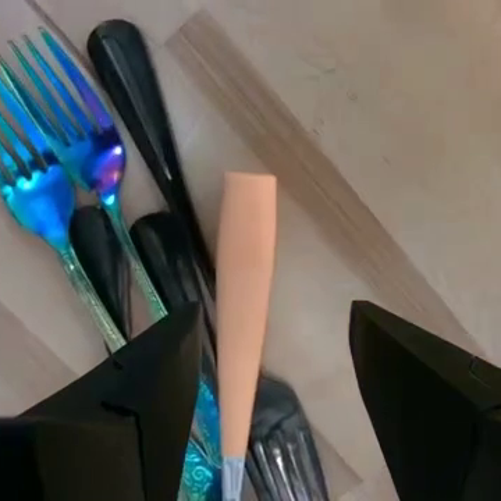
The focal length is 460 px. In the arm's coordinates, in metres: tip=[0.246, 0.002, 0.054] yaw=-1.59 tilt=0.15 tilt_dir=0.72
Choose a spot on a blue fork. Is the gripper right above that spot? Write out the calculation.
Blue fork: pixel (71, 145)
Spot straight below the gripper: (291, 256)
Offset right in the image ≈ -0.079 m
Offset up in the image ≈ 0.040 m
Image right, in the arm's axes = (cos(yaw), sin(yaw)) = (cos(-1.59), sin(-1.59)) = (-0.019, -1.000)
Image up, in the arm's axes = (-sin(yaw), cos(yaw)) = (1.000, -0.019)
Move = offset right * image right + offset up * image up = -0.079 * (-0.019, -1.000) + 0.040 * (1.000, -0.019) = (0.042, 0.078) m
Goal = tip + move = (0.246, 0.002) + (0.042, 0.078) = (0.288, 0.080) m
Distance to move = sqrt(0.042^2 + 0.078^2) = 0.089 m
Lined up (within 0.02 m)? 0.089 >= 0.02, so no
